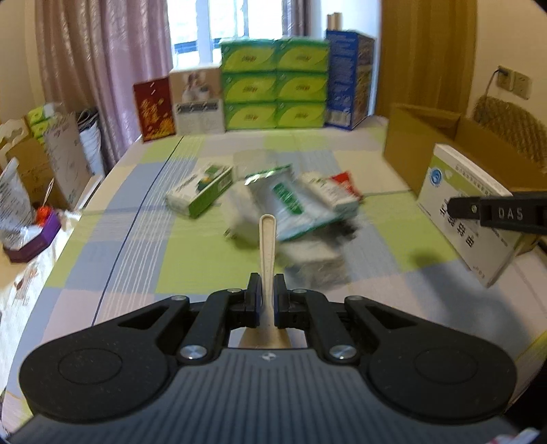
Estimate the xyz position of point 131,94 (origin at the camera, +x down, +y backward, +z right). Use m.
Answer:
(-0.771, -1.286, -0.852)

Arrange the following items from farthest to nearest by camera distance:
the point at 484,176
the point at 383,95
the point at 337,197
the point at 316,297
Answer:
the point at 383,95 → the point at 337,197 → the point at 484,176 → the point at 316,297

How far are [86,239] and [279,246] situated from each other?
0.305 m

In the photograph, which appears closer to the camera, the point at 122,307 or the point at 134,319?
the point at 134,319

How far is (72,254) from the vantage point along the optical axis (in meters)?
0.303

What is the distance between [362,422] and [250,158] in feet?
1.550

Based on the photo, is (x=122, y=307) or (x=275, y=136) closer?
(x=122, y=307)

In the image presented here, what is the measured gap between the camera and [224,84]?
55.8 cm

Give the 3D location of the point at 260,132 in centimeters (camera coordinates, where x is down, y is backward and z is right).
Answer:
(-22.0, -63.2, -2.1)

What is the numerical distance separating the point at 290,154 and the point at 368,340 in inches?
19.33

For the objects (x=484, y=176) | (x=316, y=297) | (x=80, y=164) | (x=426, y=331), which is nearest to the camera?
(x=426, y=331)

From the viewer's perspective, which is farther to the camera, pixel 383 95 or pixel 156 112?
pixel 383 95

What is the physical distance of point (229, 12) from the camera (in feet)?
7.487

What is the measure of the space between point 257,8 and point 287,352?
3354 mm

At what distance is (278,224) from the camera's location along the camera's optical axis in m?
0.294

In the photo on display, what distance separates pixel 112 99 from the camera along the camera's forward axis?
1.250 meters

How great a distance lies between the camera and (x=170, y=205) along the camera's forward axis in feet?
1.228

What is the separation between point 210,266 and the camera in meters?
0.297

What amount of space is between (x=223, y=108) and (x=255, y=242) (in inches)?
16.98

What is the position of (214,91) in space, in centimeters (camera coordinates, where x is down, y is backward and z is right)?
(-31.1, -56.5, -13.3)

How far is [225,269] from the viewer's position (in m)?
0.293

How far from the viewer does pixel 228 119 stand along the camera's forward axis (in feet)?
2.043

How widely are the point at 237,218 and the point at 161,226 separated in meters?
0.142
